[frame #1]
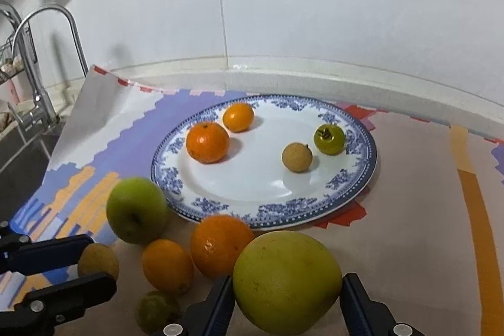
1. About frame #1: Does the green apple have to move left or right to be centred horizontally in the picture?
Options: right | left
right
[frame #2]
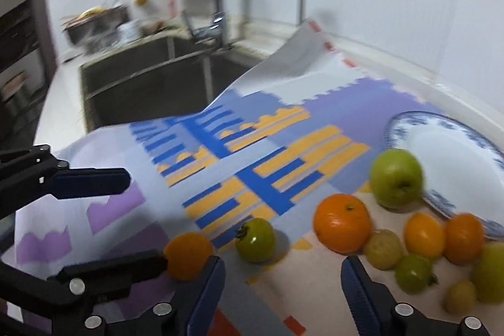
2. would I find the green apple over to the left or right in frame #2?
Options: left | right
right
